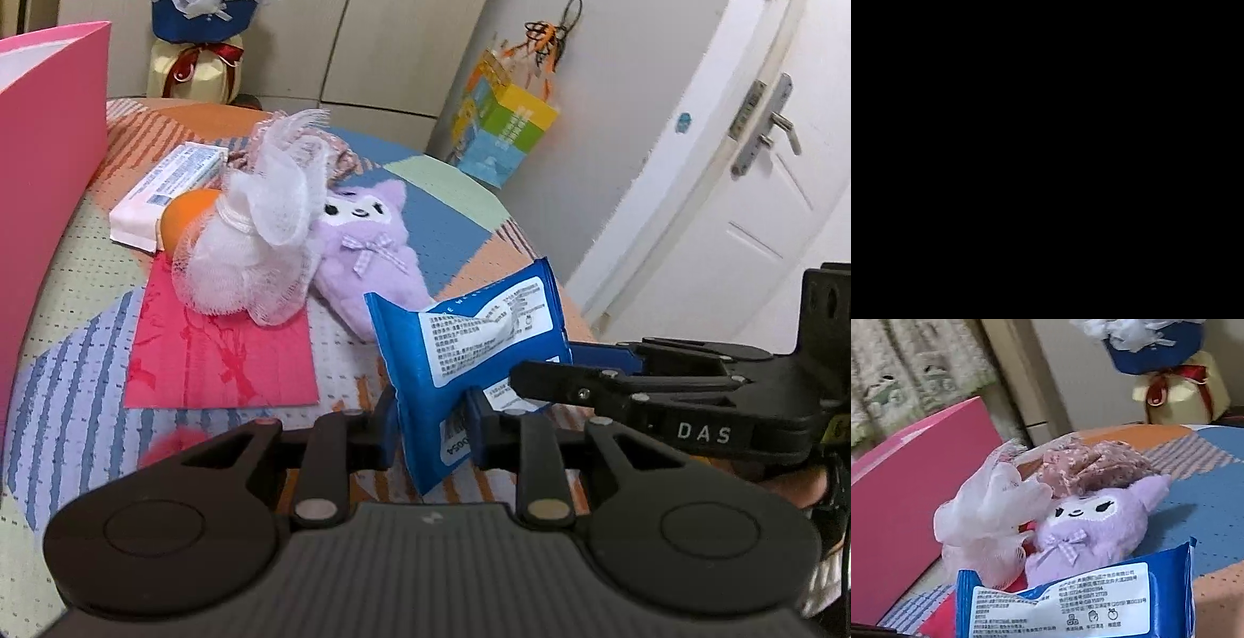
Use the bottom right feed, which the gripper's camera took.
Work out which of point column 1027, row 354 and point column 920, row 542 is closer to the camera.
point column 920, row 542
Which one is less deep in the scene, the smooth pink box at pixel column 875, row 529 or point column 1082, row 481?
point column 1082, row 481
I need to know which is nearer the camera, point column 911, row 325 or point column 975, row 532.
point column 975, row 532
How far from the camera would you say point column 961, row 322 is? Report lengths in centimetres.
124.2
What's the as-the-crow-flies distance from the smooth pink box at pixel column 875, row 529 to point column 1122, row 458? Report lengths in centimetres.
22.0
How far away does point column 1122, row 458 sit from the point where this was shot? Report lengths in centimetres.
28.3
How far are point column 1082, row 481 and point column 911, row 325 from each other? Report lengths in centimetres.
115.6
